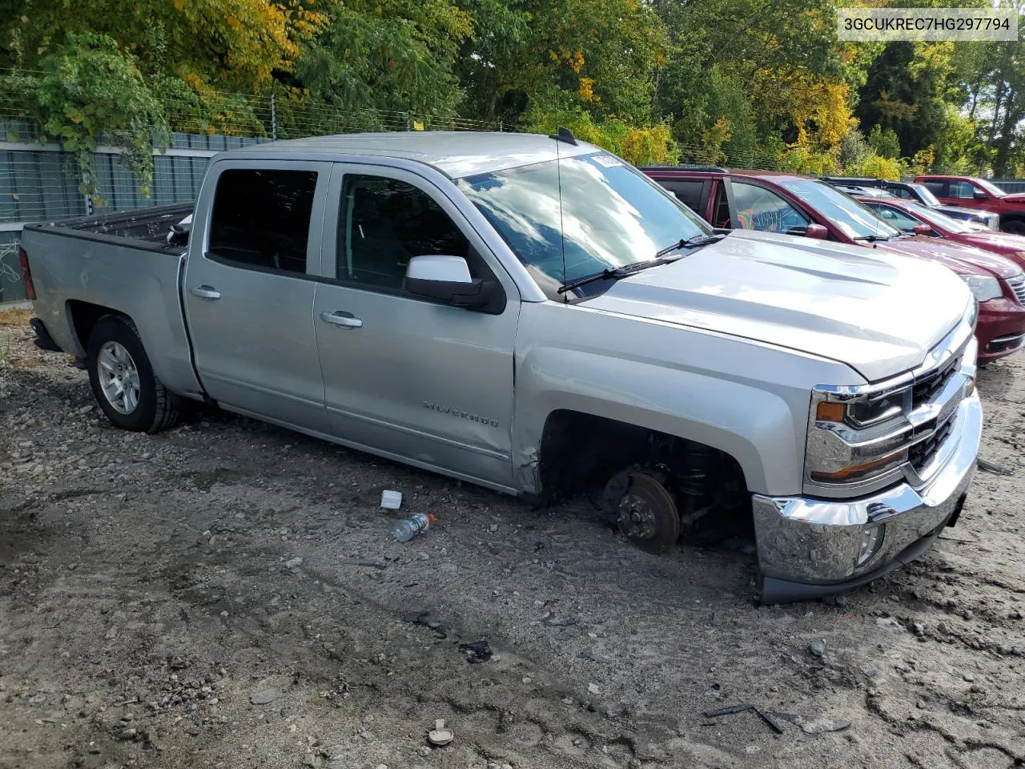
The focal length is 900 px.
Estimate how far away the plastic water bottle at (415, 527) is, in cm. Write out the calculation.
Endpoints: (394, 536), (435, 516)
Real span ≈ 23.3 cm
Apparent span = √((435 - 394)² + (536 - 516)²) = 46 px
Depth = focal length × real span / apparent span = 900 × 23.3 / 46 = 455.9 cm
